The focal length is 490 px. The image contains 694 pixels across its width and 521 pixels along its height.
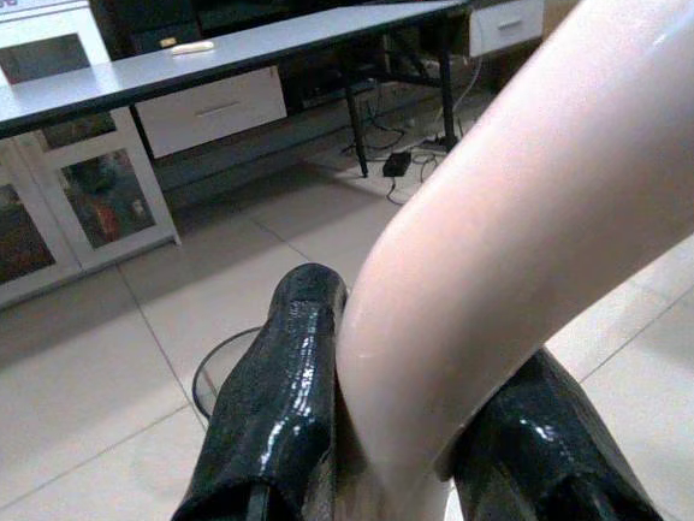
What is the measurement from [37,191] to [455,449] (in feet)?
5.285

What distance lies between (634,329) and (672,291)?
0.168 meters

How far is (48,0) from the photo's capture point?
125.0cm

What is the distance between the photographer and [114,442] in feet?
3.266

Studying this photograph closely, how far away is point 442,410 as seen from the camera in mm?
60

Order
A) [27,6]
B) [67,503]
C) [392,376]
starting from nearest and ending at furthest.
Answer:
[392,376], [67,503], [27,6]

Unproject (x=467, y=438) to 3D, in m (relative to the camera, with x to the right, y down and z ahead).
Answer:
(0.016, 0.024, 0.065)

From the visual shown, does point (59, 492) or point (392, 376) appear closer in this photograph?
point (392, 376)

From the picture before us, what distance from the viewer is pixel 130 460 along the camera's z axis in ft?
3.133

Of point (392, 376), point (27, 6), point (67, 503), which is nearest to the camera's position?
point (392, 376)

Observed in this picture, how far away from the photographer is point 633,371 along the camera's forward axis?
94.3cm

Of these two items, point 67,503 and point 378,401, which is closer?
point 378,401

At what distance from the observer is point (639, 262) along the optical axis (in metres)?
0.079

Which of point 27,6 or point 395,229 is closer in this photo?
point 395,229

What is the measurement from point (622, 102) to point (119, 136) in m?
1.593

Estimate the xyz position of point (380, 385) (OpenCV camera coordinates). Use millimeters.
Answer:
(4, 15, 60)

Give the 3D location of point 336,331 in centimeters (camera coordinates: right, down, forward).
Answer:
(-0.2, 1.0, 6.9)

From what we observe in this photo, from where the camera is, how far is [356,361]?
0.202 feet

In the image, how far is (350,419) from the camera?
0.063m

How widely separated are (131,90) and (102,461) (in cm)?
72.4

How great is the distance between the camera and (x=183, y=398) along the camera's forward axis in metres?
1.064

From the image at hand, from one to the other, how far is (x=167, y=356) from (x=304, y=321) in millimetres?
1219
